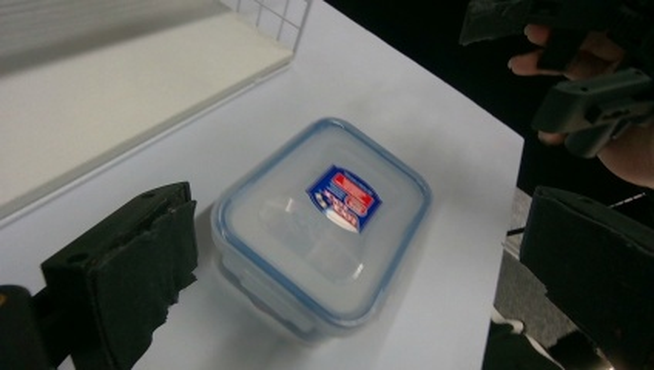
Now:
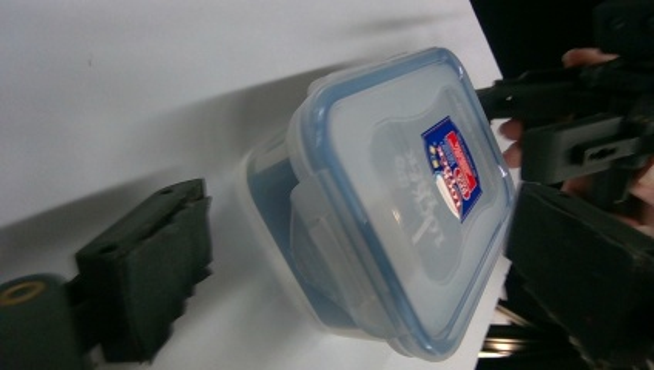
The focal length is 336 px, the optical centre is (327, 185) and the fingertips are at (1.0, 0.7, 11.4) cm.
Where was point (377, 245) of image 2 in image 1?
[278, 274]
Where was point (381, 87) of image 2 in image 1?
[265, 178]
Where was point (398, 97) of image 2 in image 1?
[281, 177]
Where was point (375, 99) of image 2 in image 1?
[261, 188]
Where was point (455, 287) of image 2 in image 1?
[368, 277]
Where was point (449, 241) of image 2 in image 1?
[349, 250]
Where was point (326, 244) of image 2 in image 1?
[255, 285]
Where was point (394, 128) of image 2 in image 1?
[280, 200]
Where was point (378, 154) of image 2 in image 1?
[270, 221]
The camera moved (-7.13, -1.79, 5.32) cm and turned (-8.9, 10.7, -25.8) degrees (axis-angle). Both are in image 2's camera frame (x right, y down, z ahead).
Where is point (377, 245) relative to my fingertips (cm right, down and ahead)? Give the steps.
Match in image 1: (278, 274)
Lens distortion: small
Without the rotation = (278, 274) rotated by (8.9, -10.7, 25.8) degrees = (191, 180)
Parallax in x = 191 − 377 = -186 px
Pixels from centre = 191 − 327 = -136 px
Depth = (focal length × move right − pixels from centre × move ahead) ÷ parallax = (336 × (-7.13) − (-136) × 5.32) ÷ (-186) = (-2395.68 − (-723.52)) ÷ (-186) = -1672.16 ÷ (-186) = 9.0 cm
Right of the camera = (x − centre x) × depth ÷ focal length = (377 − 327) × 9.0 ÷ 336 = 1.3 cm
Down from the camera = (y − centre y) × depth ÷ focal length = (245 − 185) × 9.0 ÷ 336 = 1.6 cm
Offset = (right, down, depth) − fingertips = (1.3, 1.6, 9.0) − (1.0, 0.7, 11.4) = (0.3, 0.9, -2.4) cm
If I closed now, would that point be between the fingertips? yes
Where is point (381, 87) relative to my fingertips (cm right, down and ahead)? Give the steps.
Match in image 1: (265, 178)
Lens distortion: small
Without the rotation = (265, 178) rotated by (8.9, -10.7, 25.8) degrees = (219, 82)
Parallax in x = 219 − 381 = -162 px
Pixels from centre = 219 − 327 = -108 px
Depth = (focal length × move right − pixels from centre × move ahead) ÷ parallax = (336 × (-7.13) − (-108) × 5.32) ÷ (-162) = (-2395.68 − (-574.56)) ÷ (-162) = -1821.12 ÷ (-162) = 11.2 cm
Right of the camera = (x − centre x) × depth ÷ focal length = (381 − 327) × 11.2 ÷ 336 = 1.8 cm
Down from the camera = (y − centre y) × depth ÷ focal length = (87 − 185) × 11.2 ÷ 336 = -3.3 cm
Offset = (right, down, depth) − fingertips = (1.8, -3.3, 11.2) − (1.0, 0.7, 11.4) = (0.8, -4.0, -0.2) cm
If I closed now, would that point be between the fingertips? no
